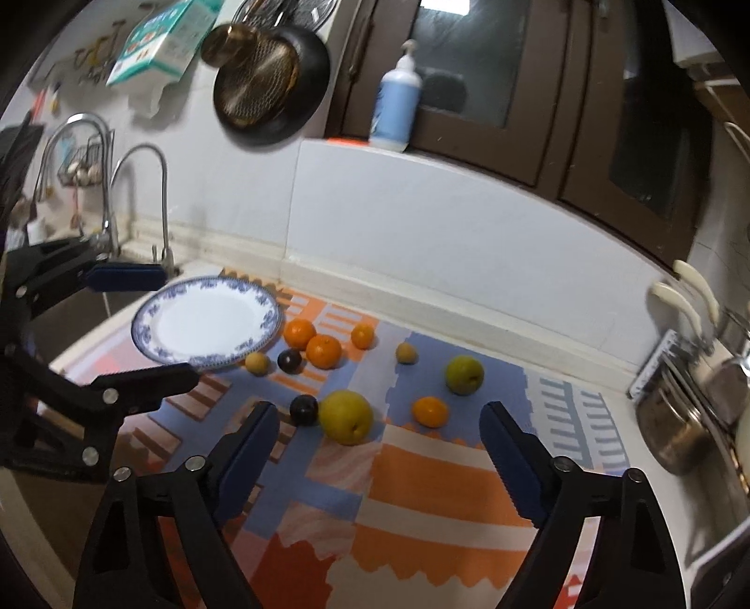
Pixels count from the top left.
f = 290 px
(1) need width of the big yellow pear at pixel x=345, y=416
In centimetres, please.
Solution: It measures about 4.8 centimetres.
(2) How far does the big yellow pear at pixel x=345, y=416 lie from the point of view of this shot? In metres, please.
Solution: Around 0.231 metres.
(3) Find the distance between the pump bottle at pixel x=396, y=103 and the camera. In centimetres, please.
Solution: The pump bottle at pixel x=396, y=103 sits about 31.7 centimetres away.
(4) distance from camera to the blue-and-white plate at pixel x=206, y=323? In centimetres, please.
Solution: Around 33.7 centimetres.
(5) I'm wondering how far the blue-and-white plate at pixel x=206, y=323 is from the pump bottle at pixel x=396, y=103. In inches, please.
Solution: ~15.7 inches
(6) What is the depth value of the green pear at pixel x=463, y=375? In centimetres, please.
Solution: Approximately 31.9 centimetres.
